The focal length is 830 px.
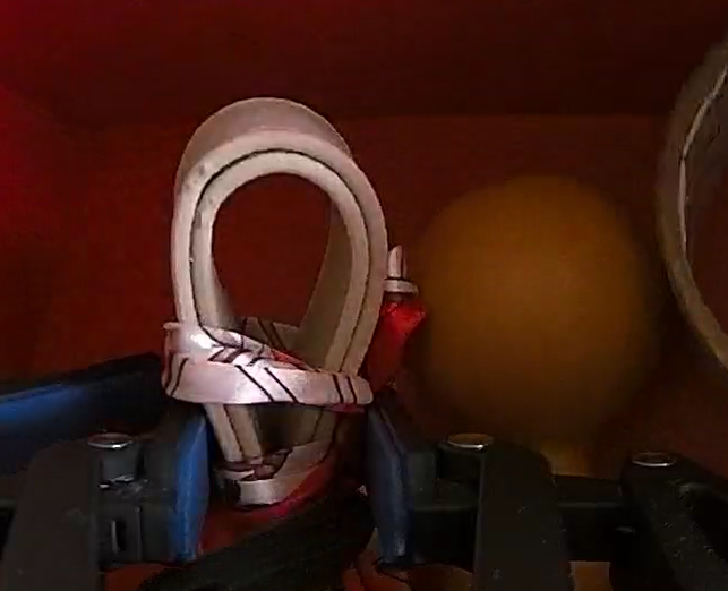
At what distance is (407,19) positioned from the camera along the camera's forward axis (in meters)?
0.175

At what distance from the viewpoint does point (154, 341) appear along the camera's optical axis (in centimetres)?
25.6

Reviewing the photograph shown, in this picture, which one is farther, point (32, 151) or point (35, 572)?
point (32, 151)

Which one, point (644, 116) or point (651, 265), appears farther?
point (644, 116)

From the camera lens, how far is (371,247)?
0.128 metres

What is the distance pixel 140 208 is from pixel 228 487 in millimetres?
162

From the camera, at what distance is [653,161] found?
0.200 metres

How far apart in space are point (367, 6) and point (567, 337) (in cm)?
8.0

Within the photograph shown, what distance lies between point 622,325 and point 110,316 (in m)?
0.171

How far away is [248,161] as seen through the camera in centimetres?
12.4

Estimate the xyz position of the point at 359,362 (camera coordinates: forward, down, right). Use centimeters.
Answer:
(13.4, 1.1, -0.1)

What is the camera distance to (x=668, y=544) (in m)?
0.074

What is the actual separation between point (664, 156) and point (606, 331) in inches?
1.36

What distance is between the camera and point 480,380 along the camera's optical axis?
0.162 metres

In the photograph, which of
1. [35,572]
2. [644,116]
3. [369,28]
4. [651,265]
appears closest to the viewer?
[35,572]

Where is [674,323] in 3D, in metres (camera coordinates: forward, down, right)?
(0.178, 0.007, 0.068)

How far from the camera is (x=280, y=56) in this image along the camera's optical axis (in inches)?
7.99

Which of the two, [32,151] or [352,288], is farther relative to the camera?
[32,151]

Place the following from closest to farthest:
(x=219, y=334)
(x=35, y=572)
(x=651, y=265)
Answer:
(x=35, y=572), (x=219, y=334), (x=651, y=265)

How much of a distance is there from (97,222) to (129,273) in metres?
0.025

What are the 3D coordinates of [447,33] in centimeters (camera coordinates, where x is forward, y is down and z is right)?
(17.9, -5.7, 1.9)

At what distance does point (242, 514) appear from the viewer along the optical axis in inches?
4.94

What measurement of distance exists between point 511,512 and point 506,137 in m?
0.151
